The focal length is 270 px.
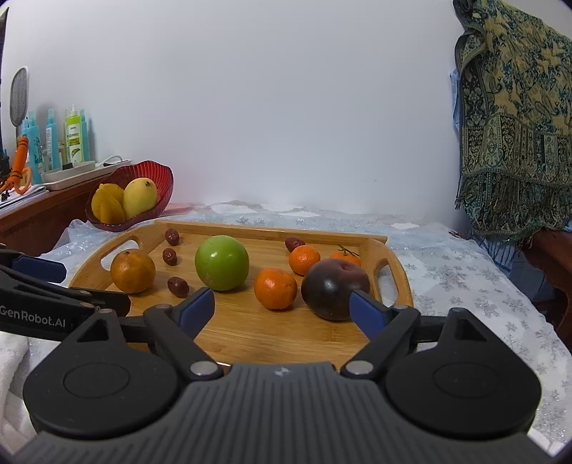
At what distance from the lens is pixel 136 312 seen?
0.232 metres

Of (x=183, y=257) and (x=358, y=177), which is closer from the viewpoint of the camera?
(x=183, y=257)

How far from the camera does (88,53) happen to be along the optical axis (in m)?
0.593

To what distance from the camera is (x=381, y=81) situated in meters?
0.542

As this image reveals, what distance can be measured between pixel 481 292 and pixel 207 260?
0.341m

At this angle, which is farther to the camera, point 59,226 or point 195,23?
point 195,23

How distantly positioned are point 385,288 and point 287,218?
308mm

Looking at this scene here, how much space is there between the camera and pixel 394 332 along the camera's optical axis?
0.243 feet

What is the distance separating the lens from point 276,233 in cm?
39.3

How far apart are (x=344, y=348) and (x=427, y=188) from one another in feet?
1.842

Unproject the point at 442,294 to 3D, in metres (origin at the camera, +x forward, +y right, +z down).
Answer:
(0.275, 0.192, 0.081)

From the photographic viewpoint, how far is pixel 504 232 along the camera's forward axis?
1.496 ft

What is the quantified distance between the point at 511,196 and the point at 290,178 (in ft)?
1.823

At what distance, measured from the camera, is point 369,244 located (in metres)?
0.356

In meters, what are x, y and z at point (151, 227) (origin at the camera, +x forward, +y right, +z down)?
(0.385, -0.210, -0.001)

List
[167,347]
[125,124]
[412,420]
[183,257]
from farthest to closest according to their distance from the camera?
1. [125,124]
2. [183,257]
3. [167,347]
4. [412,420]

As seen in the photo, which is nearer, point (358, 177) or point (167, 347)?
point (167, 347)

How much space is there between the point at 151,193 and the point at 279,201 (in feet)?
1.097

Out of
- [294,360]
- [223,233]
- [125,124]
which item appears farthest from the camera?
[125,124]

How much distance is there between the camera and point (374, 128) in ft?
1.932

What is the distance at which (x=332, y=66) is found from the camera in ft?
1.800

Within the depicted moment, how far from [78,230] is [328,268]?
1.618 feet

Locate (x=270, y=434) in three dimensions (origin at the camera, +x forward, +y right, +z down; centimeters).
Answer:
(3.7, -0.2, 3.7)
